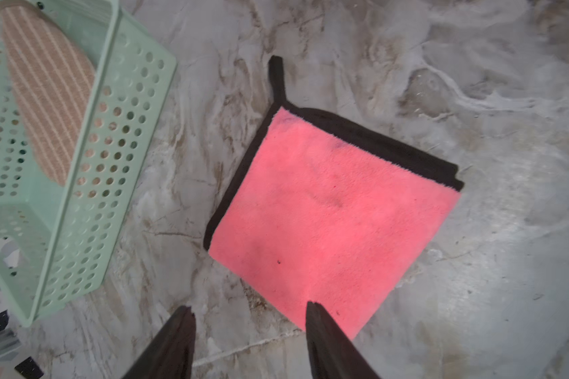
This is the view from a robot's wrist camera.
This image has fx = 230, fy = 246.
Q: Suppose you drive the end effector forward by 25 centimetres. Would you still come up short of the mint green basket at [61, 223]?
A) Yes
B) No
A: B)
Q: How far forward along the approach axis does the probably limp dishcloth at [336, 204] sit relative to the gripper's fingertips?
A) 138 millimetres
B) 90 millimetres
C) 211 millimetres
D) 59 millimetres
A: B)
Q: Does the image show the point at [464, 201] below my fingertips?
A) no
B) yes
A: A)
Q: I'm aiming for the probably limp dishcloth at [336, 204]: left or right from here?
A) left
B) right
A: B)
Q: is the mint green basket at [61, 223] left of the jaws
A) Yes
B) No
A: A)
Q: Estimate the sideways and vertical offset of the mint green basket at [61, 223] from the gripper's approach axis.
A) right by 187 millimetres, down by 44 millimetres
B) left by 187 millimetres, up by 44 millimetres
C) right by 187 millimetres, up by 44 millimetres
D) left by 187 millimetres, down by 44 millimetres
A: D)
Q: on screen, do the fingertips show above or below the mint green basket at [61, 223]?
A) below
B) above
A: A)
